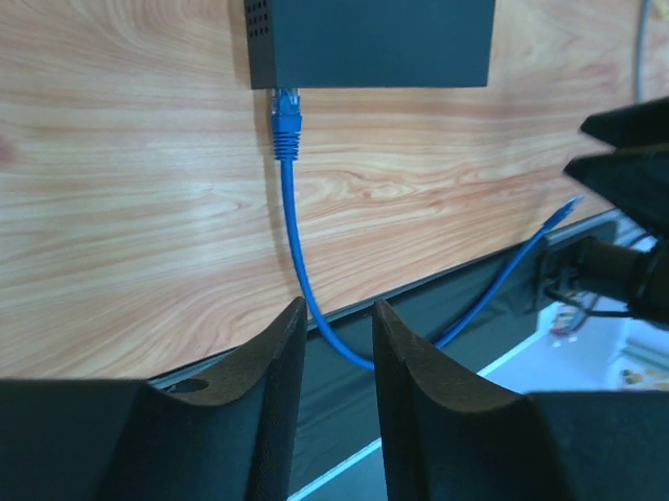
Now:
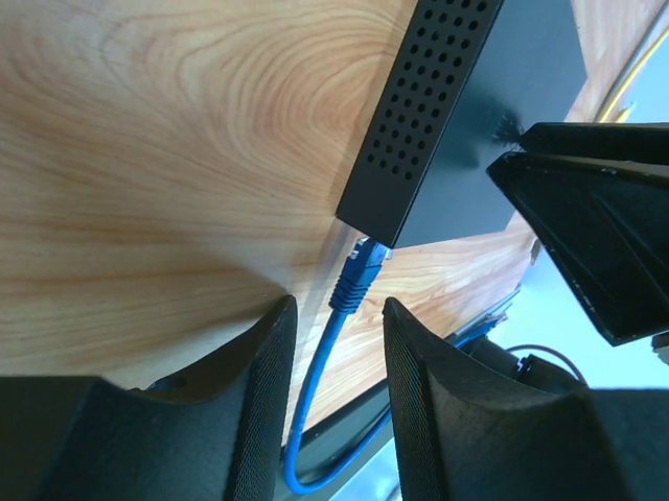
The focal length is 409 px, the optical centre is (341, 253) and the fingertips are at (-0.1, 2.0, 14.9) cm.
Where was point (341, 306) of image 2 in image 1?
[278, 154]
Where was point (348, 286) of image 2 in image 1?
[277, 136]
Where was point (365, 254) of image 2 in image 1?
[277, 106]
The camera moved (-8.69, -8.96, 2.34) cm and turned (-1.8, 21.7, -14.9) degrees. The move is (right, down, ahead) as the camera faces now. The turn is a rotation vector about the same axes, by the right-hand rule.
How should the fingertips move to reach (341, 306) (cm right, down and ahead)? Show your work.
Match in image 1: (278, 154)
Lens distortion: small
With the camera's turn undone = (278, 154) rotated by (1.8, -21.7, 14.9) degrees = (137, 90)
Parallax in y = 90 - 306 = -216 px
Pixels from centre = 90 - 253 = -163 px
Depth = (focal length * move down - pixels from centre * move ahead) / parallax = (409 * (-8.96) - (-163) * 2.34) / (-216) = (-3664.64 - (-381.42)) / (-216) = -3283.22 / (-216) = 15.2 cm
Right of the camera = (x - centre x) * depth / focal length = (341 - 341) * 15.2 / 409 = 0.0 cm
Down from the camera = (y - centre y) * depth / focal length = (306 - 253) * 15.2 / 409 = 2.0 cm
From the fingertips = (right, down, depth) - fingertips = (0.0, 2.0, 15.2) - (-0.1, 2.0, 14.9) = (0.1, 0.0, 0.3) cm
Is that point where the fingertips would close? yes
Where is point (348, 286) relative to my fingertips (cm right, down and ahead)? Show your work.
Match in image 1: (277, 136)
Lens distortion: small
With the camera's turn undone = (277, 136) rotated by (1.8, -21.7, 14.9) degrees = (141, 69)
Parallax in y = 69 - 286 = -217 px
Pixels from centre = 69 - 253 = -184 px
Depth = (focal length * move down - pixels from centre * move ahead) / parallax = (409 * (-8.96) - (-184) * 2.34) / (-217) = (-3664.64 - (-430.56)) / (-217) = -3234.08 / (-217) = 14.9 cm
Right of the camera = (x - centre x) * depth / focal length = (348 - 341) * 14.9 / 409 = 0.3 cm
Down from the camera = (y - centre y) * depth / focal length = (286 - 253) * 14.9 / 409 = 1.2 cm
From the fingertips = (right, down, depth) - fingertips = (0.3, 1.2, 14.9) - (-0.1, 2.0, 14.9) = (0.4, -0.8, 0.0) cm
Is that point where the fingertips would close? maybe
